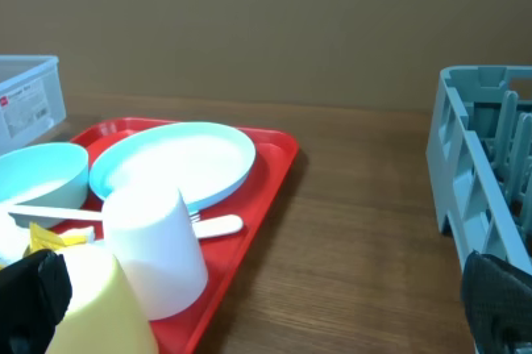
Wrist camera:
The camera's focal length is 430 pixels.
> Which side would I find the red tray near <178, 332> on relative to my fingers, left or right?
Left
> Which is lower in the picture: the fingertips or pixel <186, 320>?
Pixel <186, 320>
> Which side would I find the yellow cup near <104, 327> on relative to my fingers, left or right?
Left
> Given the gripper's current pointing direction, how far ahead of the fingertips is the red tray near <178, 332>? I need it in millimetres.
138 mm
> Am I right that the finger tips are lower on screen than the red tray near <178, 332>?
No
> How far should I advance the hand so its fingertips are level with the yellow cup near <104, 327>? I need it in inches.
3.6 in
